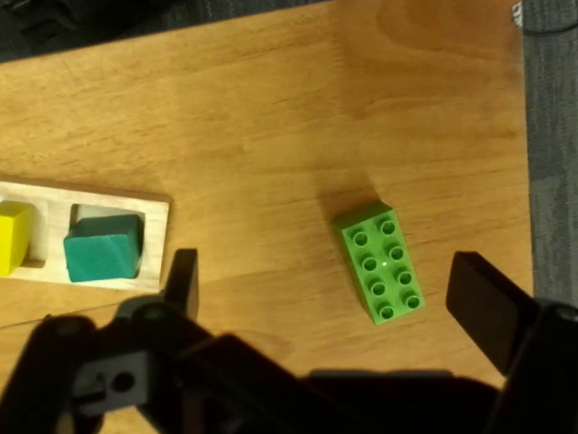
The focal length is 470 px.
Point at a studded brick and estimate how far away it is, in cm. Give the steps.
Location: (381, 270)
Edges: (360, 209), (400, 315)
Span in the image = sqrt((400 - 360)^2 + (315 - 209)^2) = 113 px
Physical span: about 6.6 cm
Distance = focal length * physical span / span in the image = 470 * 6.6 / 113 = 27.5 cm
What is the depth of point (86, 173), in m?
0.26
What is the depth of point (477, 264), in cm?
14.4
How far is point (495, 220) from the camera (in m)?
0.29
